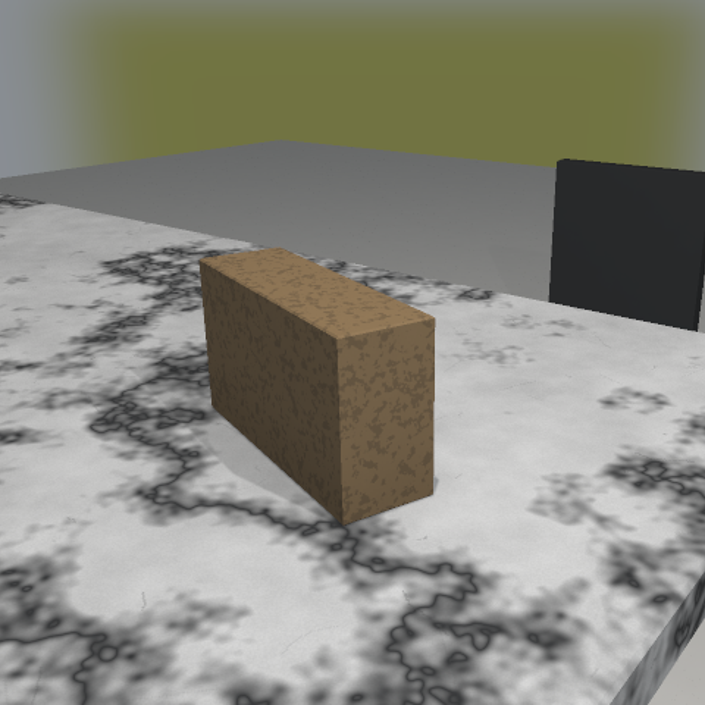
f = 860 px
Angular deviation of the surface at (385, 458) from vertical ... 0°
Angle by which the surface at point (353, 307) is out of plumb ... 90°
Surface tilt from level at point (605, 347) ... 0°
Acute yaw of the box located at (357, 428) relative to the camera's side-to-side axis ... 60°
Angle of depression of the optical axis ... 21°
